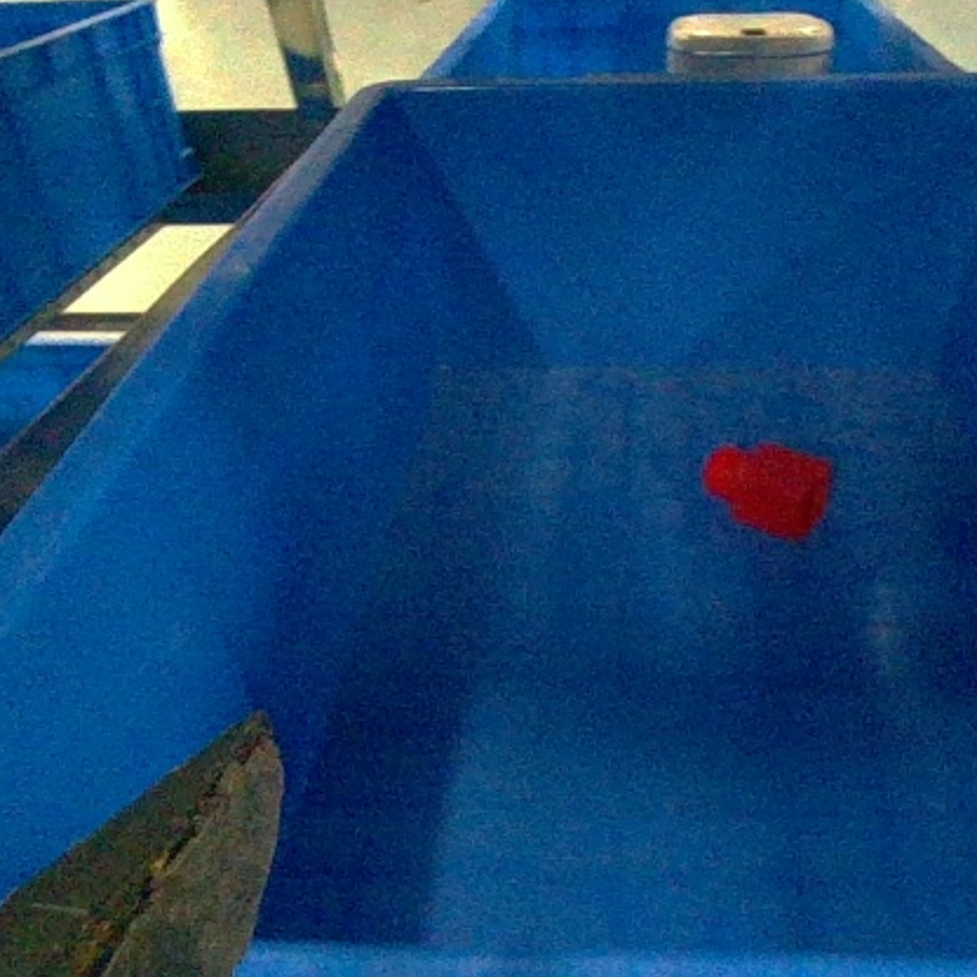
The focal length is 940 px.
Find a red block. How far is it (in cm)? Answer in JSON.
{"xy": [769, 489], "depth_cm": 45.6}
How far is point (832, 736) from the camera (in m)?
0.379
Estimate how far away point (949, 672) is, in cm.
40.3
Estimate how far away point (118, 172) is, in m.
0.826
